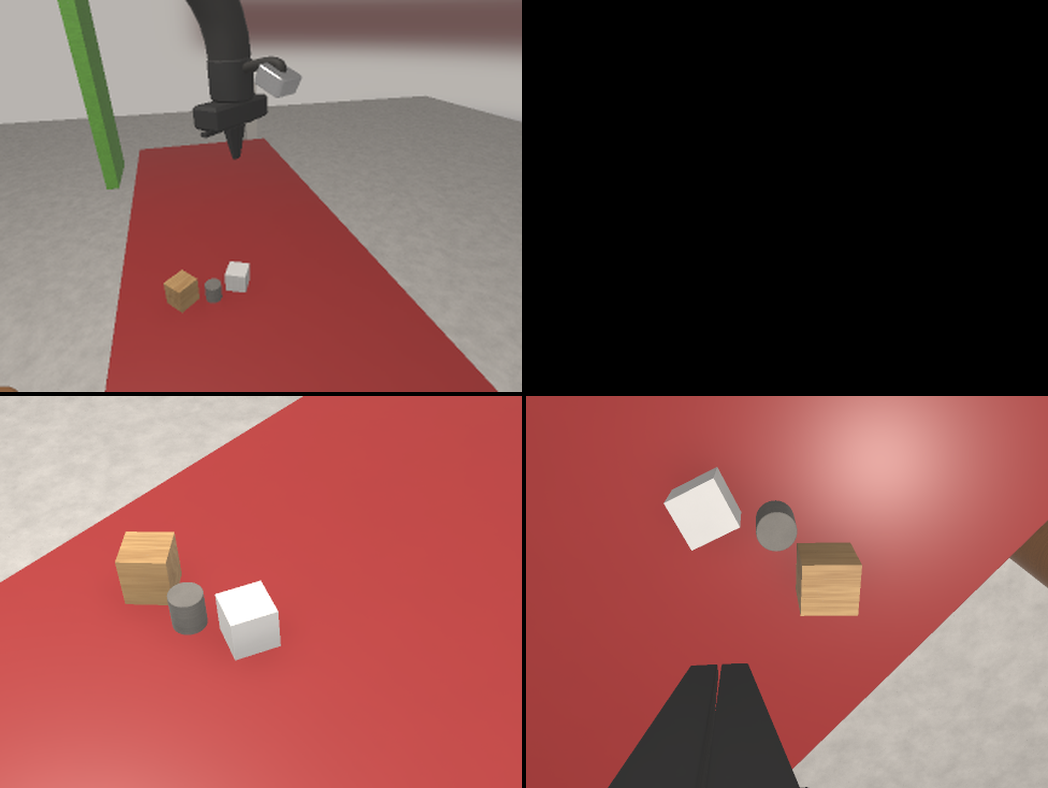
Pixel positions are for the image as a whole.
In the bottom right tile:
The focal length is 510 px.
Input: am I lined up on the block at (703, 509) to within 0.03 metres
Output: no
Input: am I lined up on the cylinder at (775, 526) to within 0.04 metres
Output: no
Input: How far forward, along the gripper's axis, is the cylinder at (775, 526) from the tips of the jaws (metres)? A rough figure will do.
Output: 0.26 metres
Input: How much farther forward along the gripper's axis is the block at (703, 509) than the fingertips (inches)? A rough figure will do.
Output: 10 inches
